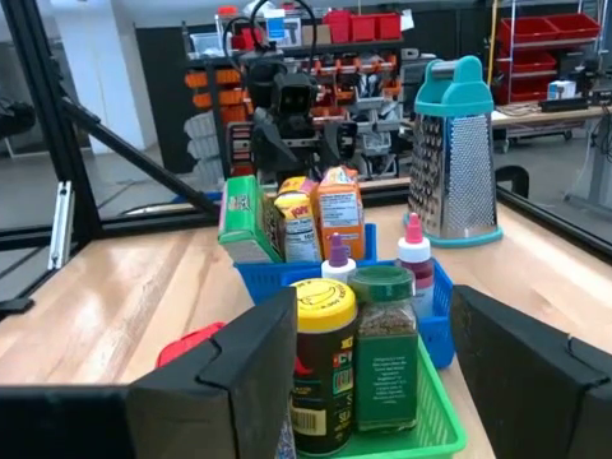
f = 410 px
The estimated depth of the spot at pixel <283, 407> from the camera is 0.088 meters.
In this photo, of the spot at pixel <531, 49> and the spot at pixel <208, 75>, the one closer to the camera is the spot at pixel <208, 75>.
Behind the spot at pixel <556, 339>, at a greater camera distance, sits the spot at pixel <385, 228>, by 0.582 meters.
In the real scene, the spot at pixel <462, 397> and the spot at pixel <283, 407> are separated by 0.266 meters, point to point.
